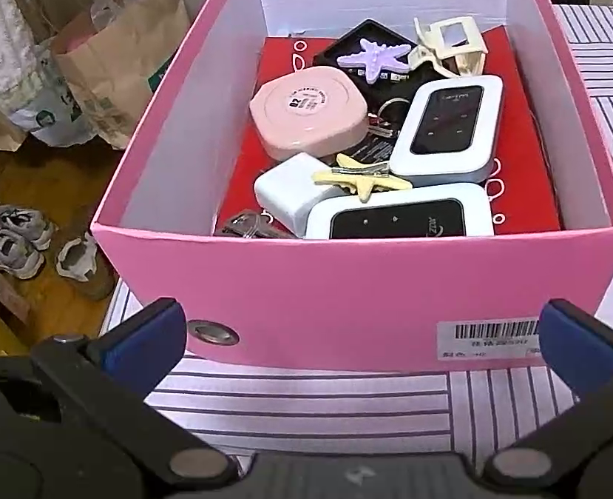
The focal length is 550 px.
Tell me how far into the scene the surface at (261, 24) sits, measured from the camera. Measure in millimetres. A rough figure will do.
421
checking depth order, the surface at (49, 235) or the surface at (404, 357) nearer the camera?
surface at (404, 357)
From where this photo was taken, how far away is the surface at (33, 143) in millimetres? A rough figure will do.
1633
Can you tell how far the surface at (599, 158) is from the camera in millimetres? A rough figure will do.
196
